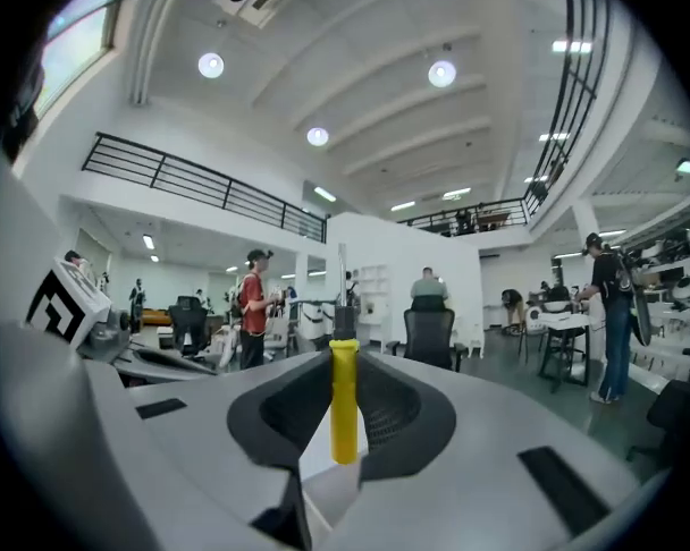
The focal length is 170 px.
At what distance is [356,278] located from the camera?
4.278 m

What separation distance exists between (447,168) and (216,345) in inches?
330.87

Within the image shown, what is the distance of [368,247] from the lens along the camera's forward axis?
166.83 inches

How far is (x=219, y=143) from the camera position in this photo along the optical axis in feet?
9.452

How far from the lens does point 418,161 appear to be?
5177 millimetres

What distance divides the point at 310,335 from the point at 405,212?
7.220 metres

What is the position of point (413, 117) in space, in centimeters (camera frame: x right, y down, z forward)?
(196.3, -456.1, 365.5)

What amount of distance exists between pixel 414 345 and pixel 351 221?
384.3 centimetres

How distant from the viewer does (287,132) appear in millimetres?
4164

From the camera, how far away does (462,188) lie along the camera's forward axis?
5.886m

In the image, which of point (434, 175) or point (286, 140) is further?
point (434, 175)

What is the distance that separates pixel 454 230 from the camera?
187.43 inches

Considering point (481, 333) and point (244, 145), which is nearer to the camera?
point (481, 333)

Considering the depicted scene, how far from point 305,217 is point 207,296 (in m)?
5.531

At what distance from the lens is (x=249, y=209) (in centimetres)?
353.5

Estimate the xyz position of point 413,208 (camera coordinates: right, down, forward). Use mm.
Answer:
(3348, -3294, 7698)

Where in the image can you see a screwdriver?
(343,403)

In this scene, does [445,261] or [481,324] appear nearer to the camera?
[481,324]
